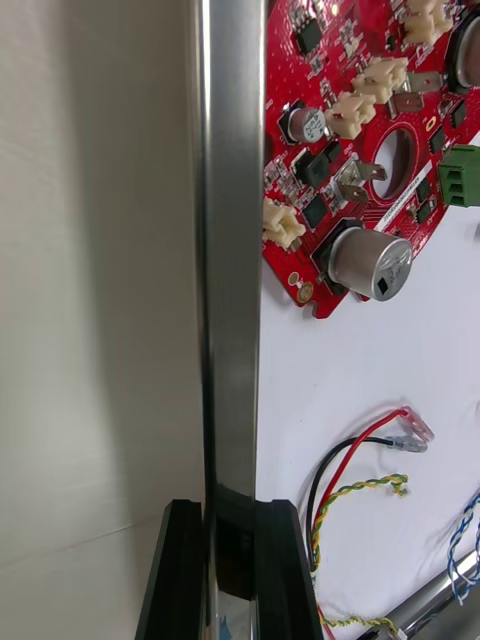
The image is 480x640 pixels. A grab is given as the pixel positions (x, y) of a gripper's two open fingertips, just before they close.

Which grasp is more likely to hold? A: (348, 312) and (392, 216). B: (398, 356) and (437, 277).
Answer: A

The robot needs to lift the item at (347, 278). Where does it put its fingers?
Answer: [[341, 321], [385, 197]]

